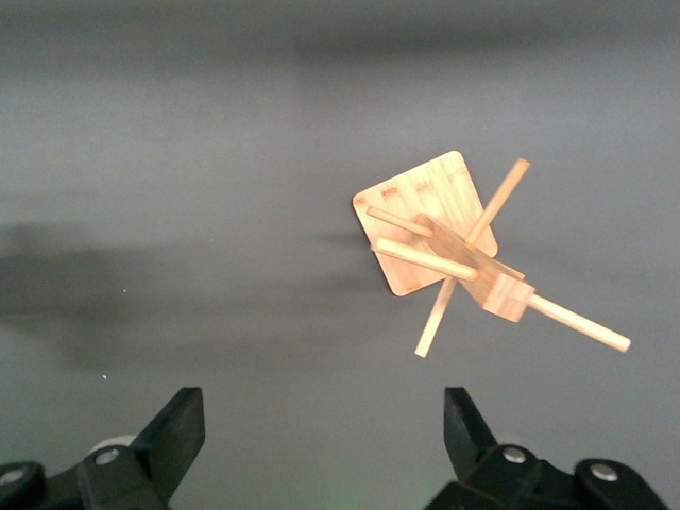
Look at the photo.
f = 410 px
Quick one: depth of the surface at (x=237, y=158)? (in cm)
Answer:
~57.7 centimetres.
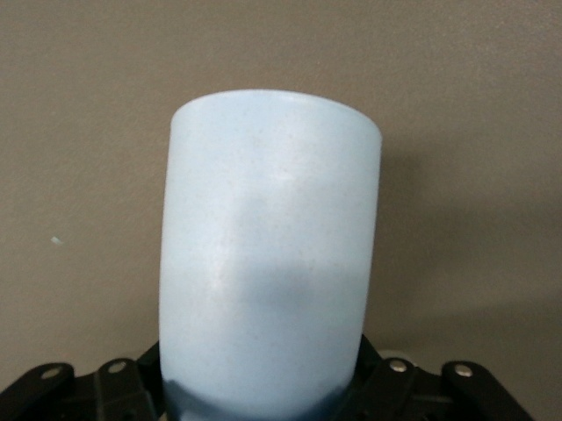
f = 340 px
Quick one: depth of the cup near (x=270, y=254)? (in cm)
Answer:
~8.6 centimetres.
